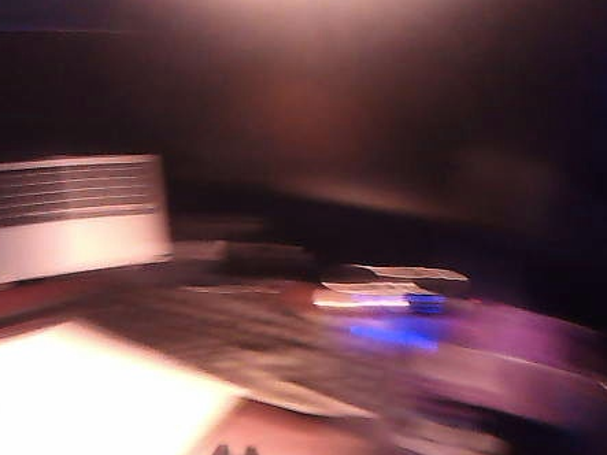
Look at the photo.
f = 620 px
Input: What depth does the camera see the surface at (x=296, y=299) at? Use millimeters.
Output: Roughly 859 millimeters.
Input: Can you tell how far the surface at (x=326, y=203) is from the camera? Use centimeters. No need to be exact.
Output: 91 centimeters.
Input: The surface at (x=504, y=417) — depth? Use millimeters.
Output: It's roughly 664 millimeters from the lens.
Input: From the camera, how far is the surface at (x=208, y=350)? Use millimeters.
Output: I'd estimate 751 millimeters.
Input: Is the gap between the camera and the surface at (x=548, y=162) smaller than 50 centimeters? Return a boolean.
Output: False
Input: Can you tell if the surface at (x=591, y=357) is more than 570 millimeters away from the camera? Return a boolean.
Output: True
